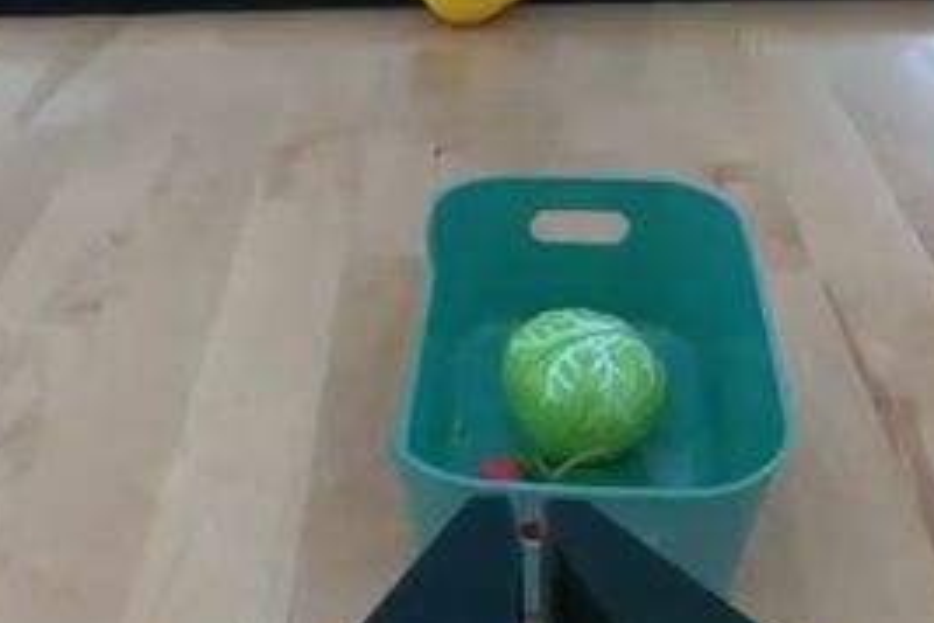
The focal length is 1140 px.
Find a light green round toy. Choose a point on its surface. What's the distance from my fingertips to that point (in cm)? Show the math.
Where the fingertips would meet: at (537, 560), depth ≈ 11.0 cm
Light green round toy: at (582, 369), depth ≈ 32.9 cm
Forward = object depth - fingertip depth = 32.9 - 11.0 = 21.9 cm
Right of the fingertips ≈ 3.3 cm
Down from the fingertips ≈ -1.7 cm
Straight-line distance = √(forward² + right² + down²) = √(21.9² + 3.3² + (-1.7)²) = 22.2 cm
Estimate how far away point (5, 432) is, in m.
0.378
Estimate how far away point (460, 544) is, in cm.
9.4
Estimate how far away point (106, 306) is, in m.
0.435
